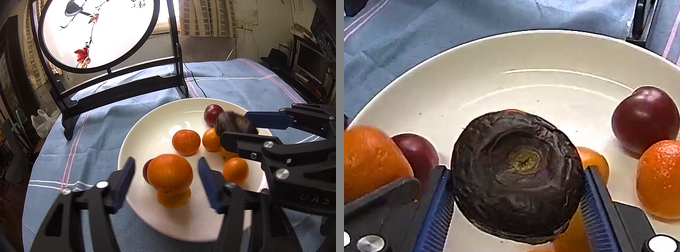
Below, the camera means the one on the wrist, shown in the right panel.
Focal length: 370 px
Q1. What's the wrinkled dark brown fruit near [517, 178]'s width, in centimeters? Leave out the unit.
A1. 4.4

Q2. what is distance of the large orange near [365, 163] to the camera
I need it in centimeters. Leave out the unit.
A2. 14.1

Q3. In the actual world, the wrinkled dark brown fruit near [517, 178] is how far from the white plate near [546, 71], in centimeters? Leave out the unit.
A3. 17.0

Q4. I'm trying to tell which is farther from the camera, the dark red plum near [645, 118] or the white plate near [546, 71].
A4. white plate

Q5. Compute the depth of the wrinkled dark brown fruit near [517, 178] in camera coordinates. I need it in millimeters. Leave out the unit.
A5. 108

